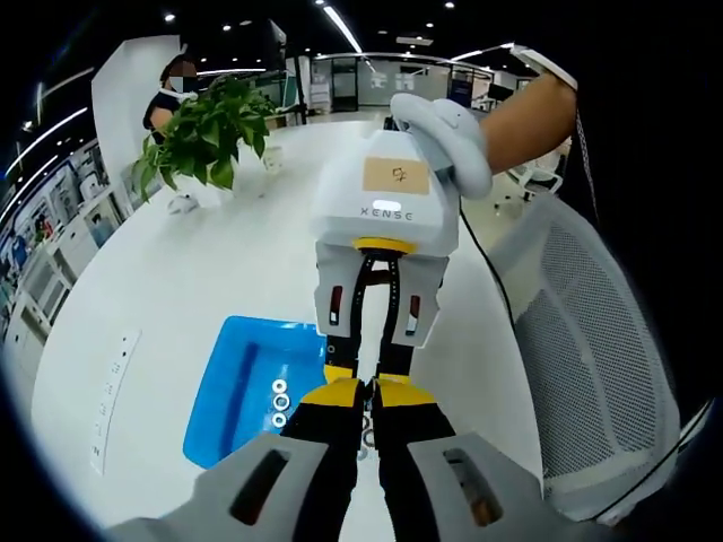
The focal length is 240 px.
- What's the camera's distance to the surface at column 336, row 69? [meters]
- The z-distance from the camera to the surface at column 336, row 69 is 4.159 m.
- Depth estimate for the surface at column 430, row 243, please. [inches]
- From the viewpoint of this photo, the surface at column 430, row 243 is 3.7 in away.
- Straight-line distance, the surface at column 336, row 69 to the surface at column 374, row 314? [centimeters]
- distance from the surface at column 336, row 69 to the surface at column 374, row 314 is roughly 631.4 cm
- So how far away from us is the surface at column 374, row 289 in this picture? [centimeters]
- The depth of the surface at column 374, row 289 is 33.0 cm.
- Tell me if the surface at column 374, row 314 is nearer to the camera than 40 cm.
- Yes
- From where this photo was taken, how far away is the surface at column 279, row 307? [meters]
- The estimated depth of the surface at column 279, row 307 from the camera is 0.307 m.
